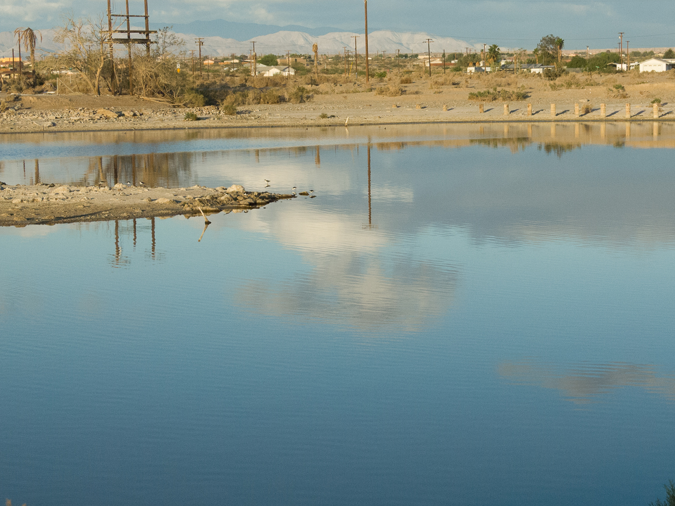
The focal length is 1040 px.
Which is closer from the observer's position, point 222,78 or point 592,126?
point 592,126

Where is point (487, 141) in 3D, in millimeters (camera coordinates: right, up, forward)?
(4781, 3560, 33001)

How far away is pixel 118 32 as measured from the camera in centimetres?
5417

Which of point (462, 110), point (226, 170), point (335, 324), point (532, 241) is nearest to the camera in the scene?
point (335, 324)

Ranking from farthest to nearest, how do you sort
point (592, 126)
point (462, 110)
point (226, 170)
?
point (462, 110) → point (592, 126) → point (226, 170)

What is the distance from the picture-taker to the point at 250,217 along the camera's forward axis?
1815 cm

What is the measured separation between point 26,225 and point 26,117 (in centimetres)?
3176

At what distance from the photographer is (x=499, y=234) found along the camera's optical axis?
15.3 metres

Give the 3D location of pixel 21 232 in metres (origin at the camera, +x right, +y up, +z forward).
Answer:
(-5.05, 0.33, 17.18)

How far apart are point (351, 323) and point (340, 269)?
9.23ft

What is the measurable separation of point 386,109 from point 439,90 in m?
8.76

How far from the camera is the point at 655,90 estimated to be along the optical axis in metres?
50.4

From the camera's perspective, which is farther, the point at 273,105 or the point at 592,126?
the point at 273,105

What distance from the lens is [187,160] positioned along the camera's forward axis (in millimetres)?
29118

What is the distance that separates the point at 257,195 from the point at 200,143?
53.7 feet

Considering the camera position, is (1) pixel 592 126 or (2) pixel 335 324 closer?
(2) pixel 335 324

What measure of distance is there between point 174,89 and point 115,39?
157 inches

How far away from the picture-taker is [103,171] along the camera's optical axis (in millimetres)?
26288

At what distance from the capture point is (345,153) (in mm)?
30117

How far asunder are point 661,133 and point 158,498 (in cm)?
3143

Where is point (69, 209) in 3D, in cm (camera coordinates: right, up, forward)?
(-476, 78, 1899)

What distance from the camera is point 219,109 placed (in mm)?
50828

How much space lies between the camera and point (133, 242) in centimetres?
1571
